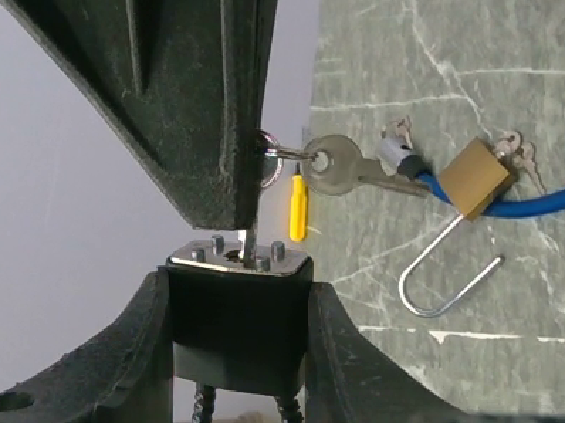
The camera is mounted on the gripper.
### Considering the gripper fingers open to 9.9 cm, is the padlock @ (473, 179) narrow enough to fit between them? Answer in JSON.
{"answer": true}

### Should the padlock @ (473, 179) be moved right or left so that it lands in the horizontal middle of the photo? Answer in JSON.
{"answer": "left"}

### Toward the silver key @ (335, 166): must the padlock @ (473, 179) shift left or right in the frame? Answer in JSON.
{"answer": "left"}

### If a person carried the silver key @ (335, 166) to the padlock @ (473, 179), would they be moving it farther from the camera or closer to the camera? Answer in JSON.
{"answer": "farther"}

